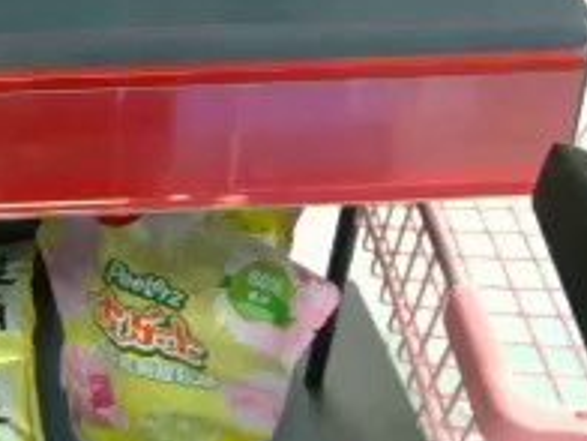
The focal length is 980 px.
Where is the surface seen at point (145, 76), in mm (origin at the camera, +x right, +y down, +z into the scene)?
(-36, -35, 240)

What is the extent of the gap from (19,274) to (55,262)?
12.5 centimetres

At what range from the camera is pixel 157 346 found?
1.672 ft

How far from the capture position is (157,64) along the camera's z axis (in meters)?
0.242

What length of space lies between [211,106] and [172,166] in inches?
0.71

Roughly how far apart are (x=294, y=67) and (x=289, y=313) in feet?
0.813

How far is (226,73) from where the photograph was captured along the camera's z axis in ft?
0.804

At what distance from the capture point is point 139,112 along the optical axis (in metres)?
0.242

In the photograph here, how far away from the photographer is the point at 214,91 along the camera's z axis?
0.804ft

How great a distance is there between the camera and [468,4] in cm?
26.7

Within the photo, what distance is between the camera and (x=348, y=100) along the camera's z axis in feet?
0.833

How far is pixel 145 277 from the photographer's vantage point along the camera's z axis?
0.504m

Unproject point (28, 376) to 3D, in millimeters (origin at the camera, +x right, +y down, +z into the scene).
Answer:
(-165, 98, 602)

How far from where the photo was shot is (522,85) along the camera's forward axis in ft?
0.865

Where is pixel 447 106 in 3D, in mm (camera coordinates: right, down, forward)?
(37, -29, 261)

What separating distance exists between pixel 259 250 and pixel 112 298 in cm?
8.1
